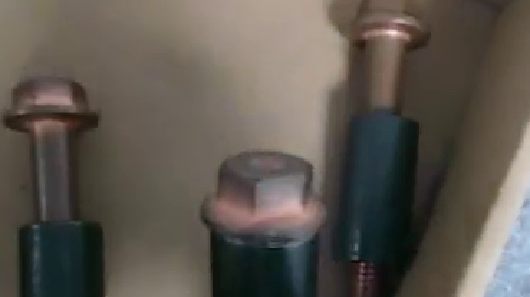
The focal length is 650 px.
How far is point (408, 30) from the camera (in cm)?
15.4
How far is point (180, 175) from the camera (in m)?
0.159
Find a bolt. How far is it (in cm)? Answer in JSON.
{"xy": [49, 109], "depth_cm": 14.1}
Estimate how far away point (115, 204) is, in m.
0.157
